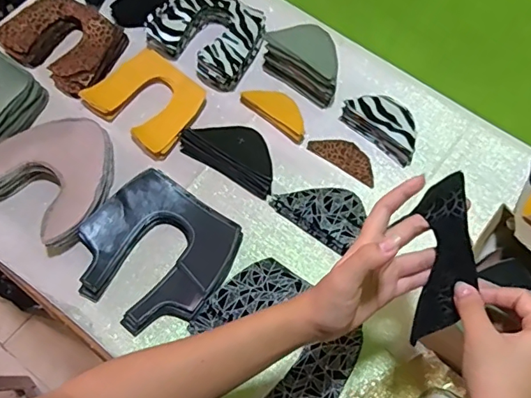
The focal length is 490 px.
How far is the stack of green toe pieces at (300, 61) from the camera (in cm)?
69.9
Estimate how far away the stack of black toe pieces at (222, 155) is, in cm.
67.4
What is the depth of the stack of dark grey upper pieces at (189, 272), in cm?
62.6
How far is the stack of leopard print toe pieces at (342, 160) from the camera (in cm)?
69.3
